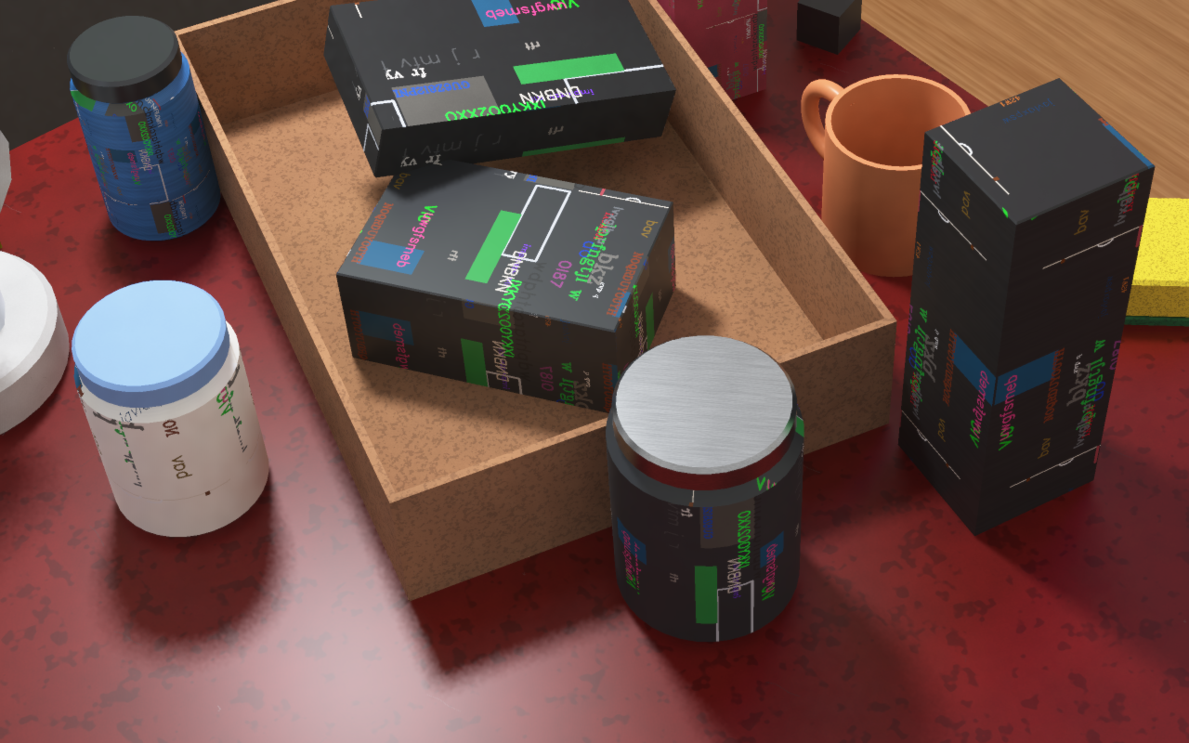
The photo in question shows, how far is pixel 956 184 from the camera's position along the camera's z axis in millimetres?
891

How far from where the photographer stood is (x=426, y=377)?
1096 millimetres

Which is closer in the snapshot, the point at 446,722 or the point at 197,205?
the point at 446,722

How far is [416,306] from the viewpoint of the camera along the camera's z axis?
1.06 meters

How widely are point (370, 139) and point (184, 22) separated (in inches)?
26.61

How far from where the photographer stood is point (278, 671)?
38.52 inches

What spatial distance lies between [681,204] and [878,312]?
7.69 inches

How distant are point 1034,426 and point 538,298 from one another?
0.823ft

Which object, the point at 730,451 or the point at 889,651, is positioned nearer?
the point at 730,451

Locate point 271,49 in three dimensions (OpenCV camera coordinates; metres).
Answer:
(-0.189, -0.188, 1.220)

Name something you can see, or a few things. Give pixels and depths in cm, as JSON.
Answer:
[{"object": "box", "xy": [1018, 300], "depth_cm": 89.4}, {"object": "jar", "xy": [143, 127], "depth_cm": 111.4}]

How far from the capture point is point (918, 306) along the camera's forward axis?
3.182 ft

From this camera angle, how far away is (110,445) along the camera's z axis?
3.242ft

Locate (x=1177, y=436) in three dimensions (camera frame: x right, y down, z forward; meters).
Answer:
(0.292, 0.033, 1.046)

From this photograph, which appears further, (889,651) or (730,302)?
(730,302)

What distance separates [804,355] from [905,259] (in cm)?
15.3

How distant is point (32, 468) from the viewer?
107.1 centimetres

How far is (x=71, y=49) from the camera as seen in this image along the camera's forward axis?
111.4cm
